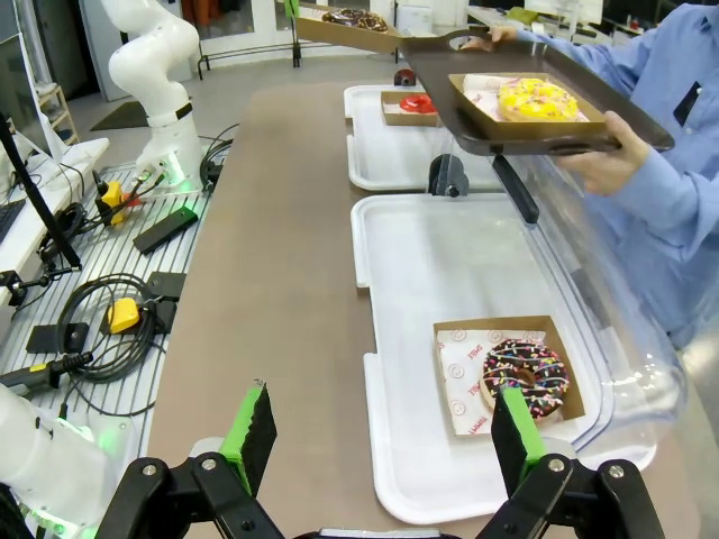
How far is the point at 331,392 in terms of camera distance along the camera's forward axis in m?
0.422

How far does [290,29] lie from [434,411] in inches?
171.89

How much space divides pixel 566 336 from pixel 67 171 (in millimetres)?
1256

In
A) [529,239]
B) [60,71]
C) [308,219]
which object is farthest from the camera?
[60,71]

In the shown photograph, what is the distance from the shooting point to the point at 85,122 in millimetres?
3177

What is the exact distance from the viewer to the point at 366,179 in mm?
661

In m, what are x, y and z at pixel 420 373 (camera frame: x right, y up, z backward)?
(0.065, -0.102, -0.428)

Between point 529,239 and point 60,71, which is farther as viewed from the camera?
point 60,71

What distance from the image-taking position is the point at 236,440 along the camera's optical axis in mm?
103

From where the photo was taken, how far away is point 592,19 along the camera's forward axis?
251.1 centimetres

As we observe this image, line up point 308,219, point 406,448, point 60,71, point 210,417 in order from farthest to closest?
point 60,71, point 308,219, point 210,417, point 406,448

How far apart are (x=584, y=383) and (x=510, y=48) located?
22.15 inches

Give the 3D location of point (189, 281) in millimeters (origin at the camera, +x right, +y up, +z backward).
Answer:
(-240, -4, -538)

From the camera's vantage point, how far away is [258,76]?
3539 mm

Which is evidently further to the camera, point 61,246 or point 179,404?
point 61,246

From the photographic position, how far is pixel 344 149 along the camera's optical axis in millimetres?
762

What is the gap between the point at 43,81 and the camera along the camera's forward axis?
228.7 cm

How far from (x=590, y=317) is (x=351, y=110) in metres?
0.645

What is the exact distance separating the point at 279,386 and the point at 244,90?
11.594ft

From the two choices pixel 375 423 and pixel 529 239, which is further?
pixel 529 239

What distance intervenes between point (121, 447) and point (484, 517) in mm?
510

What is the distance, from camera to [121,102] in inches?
135.38

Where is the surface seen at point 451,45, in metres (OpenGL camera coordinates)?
(0.155, 0.396, -0.603)
